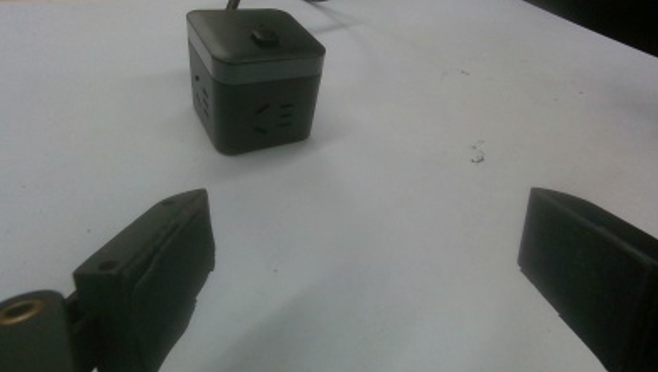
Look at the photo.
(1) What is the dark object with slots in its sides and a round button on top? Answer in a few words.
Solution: A power socket block
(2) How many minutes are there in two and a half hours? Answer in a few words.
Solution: 150 minutes
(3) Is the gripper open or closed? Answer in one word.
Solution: Open
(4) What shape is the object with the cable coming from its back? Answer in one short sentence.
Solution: It is shaped like a cube with rounded corners.
(5) Estimate the real-world distance between the socket cube at (255, 77) and point (467, 335). Tell me briefly.
Solution: I'd say 6 in.
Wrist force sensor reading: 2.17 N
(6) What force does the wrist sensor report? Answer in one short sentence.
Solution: The wrist sensor reports a force of 2.17 N.
